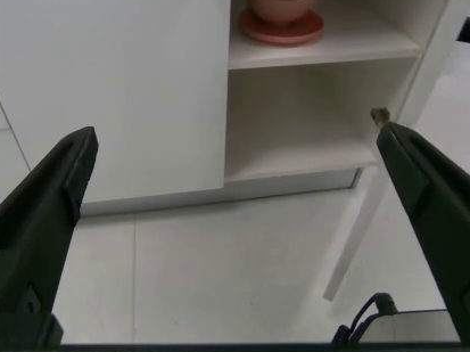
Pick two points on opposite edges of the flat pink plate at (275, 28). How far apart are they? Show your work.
True size ≈ 15.7 cm
Opposite edges: (241, 28), (322, 28)
Size in pixels = 322 - 241 = 81 px
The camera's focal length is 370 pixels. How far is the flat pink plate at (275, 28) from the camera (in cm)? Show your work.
Distance from the camera = focal length · true size / size in pixels = 370 · 15.7 / 81 = 71.7 cm
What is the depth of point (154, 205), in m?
0.902
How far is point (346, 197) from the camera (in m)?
0.942
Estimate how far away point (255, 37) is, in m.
0.711
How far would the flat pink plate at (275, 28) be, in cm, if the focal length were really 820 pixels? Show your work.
Distance from the camera = focal length · true size / size in pixels = 820 · 15.7 / 81 = 158.9 cm
